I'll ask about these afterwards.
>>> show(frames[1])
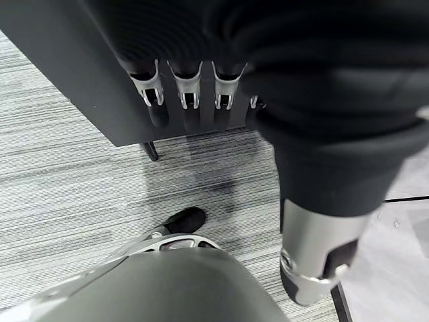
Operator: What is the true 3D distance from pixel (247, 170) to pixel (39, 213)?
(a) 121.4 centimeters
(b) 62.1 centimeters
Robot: (b)
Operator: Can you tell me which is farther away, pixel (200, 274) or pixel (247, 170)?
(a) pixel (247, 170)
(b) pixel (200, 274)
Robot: (a)
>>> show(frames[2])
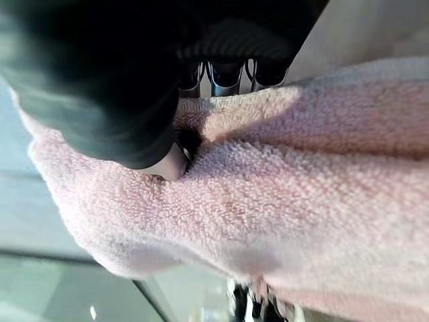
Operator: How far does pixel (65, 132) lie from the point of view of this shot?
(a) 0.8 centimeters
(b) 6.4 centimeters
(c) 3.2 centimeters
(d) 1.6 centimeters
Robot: (b)
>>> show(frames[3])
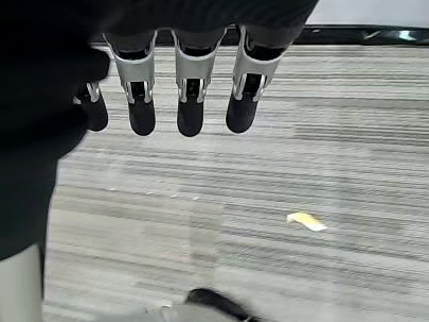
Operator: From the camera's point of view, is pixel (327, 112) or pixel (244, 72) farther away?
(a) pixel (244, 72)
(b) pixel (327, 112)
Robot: (b)
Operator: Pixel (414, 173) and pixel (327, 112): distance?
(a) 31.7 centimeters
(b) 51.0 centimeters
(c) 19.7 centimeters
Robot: (c)
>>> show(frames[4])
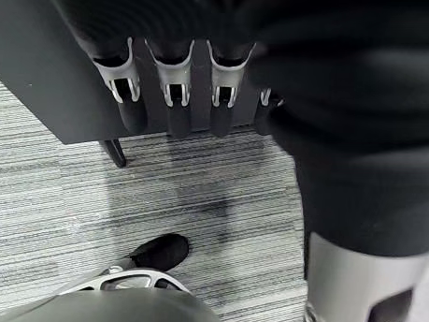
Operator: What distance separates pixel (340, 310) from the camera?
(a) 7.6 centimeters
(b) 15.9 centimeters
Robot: (a)
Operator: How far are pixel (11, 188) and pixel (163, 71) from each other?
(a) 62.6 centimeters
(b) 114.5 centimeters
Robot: (a)
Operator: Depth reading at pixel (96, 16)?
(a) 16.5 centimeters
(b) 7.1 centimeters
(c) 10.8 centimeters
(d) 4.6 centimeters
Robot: (b)
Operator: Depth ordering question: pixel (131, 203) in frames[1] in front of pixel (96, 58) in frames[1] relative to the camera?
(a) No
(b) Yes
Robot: (a)
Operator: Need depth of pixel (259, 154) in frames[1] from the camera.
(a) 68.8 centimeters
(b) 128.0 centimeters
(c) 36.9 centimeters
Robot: (a)
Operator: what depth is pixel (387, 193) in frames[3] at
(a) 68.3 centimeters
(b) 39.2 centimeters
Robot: (a)
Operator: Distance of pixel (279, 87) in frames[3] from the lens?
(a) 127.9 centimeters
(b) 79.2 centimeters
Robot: (b)
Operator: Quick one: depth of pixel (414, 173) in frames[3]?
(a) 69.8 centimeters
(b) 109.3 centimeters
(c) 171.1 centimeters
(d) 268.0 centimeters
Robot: (a)
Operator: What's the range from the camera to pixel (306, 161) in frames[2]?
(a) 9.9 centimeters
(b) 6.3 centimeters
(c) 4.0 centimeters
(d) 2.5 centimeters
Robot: (a)
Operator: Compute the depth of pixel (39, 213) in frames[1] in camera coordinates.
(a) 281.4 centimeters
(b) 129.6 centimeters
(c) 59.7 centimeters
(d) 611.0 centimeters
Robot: (c)
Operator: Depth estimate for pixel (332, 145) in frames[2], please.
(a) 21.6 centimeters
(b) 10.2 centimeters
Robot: (b)
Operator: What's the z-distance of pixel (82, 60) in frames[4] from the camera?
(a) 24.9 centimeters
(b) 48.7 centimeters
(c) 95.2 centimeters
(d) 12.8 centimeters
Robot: (a)
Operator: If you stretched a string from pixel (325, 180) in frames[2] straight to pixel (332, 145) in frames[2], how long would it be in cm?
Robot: 1.7 centimeters
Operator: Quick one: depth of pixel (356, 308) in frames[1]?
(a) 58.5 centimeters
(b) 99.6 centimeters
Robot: (a)
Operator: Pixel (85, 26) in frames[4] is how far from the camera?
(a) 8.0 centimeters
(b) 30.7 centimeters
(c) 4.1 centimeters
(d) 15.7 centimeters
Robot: (a)
